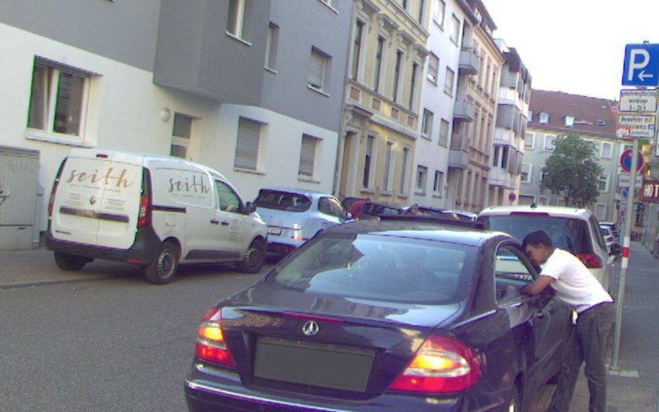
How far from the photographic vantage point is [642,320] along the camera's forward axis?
39.1 feet

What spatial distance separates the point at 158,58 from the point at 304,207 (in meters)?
4.28

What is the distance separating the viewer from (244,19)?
1837cm

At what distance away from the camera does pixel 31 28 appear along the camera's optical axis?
44.7 feet

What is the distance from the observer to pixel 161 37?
55.0 ft

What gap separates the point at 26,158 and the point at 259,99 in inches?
269

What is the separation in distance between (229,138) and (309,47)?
5.25m

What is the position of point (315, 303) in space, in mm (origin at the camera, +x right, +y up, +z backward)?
(-64, -485, -4026)

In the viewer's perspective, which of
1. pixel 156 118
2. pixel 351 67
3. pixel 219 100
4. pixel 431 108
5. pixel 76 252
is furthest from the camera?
pixel 431 108

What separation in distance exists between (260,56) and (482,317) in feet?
50.8

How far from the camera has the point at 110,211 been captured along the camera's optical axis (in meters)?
11.1

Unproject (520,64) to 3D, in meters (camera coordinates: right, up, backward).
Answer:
(13.93, 9.92, -54.94)

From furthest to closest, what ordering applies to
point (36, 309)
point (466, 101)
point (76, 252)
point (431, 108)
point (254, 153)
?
point (466, 101)
point (431, 108)
point (254, 153)
point (76, 252)
point (36, 309)

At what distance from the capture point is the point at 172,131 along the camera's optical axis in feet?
57.8

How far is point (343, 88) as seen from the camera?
26.9 metres

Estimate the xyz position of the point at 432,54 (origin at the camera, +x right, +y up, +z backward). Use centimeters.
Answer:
(514, 718, -3762)

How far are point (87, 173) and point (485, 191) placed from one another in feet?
148

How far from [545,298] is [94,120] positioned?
11791 millimetres

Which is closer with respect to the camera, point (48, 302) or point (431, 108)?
point (48, 302)

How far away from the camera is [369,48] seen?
29.2 metres

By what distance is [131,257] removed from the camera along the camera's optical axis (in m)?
10.9

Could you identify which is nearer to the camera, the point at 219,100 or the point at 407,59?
the point at 219,100

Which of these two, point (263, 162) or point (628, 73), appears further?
point (263, 162)
